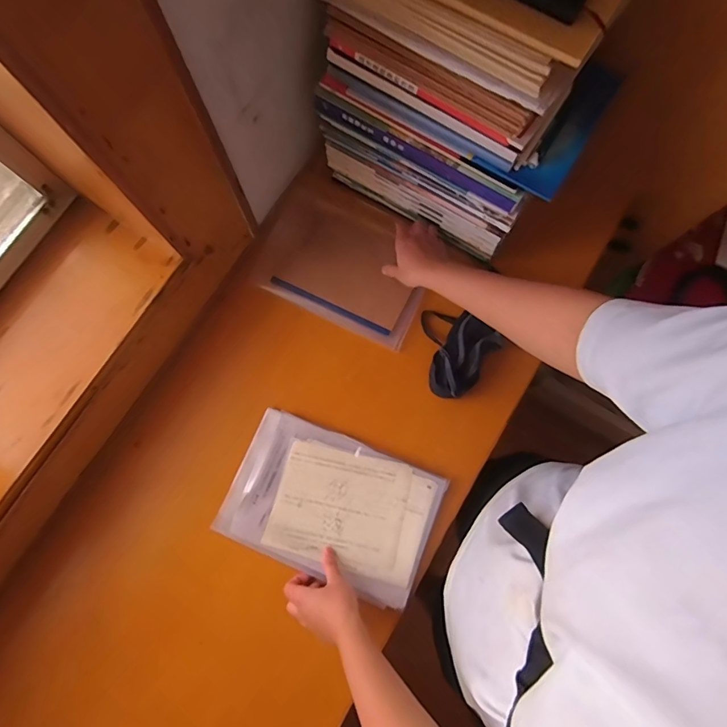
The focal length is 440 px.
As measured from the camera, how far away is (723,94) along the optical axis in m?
0.531

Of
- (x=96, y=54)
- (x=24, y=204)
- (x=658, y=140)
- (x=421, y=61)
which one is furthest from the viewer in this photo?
(x=658, y=140)

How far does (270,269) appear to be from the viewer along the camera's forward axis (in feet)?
2.277

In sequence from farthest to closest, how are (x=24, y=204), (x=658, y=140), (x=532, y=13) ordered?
(x=658, y=140)
(x=24, y=204)
(x=532, y=13)

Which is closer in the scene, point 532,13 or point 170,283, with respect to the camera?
point 532,13

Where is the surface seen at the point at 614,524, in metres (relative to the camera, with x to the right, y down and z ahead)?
(0.159, 0.102, 0.276)

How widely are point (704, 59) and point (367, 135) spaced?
398 millimetres

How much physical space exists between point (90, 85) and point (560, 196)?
594 mm

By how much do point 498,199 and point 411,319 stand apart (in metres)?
0.216

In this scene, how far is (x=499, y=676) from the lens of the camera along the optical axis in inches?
15.09

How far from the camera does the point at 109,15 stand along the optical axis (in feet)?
1.047

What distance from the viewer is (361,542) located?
612 millimetres

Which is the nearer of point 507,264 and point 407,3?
point 407,3

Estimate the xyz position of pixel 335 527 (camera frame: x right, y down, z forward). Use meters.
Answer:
(-0.040, 0.231, 0.615)

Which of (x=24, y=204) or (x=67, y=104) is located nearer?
(x=67, y=104)

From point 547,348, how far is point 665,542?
23.8 cm

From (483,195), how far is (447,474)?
0.397 m

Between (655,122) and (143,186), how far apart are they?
0.658 metres

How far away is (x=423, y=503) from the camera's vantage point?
0.618m

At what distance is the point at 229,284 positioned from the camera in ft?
2.301

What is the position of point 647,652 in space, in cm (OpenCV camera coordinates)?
(13.9, 14.2, 21.4)

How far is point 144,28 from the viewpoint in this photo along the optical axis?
13.64 inches

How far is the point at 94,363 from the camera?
1.823 feet
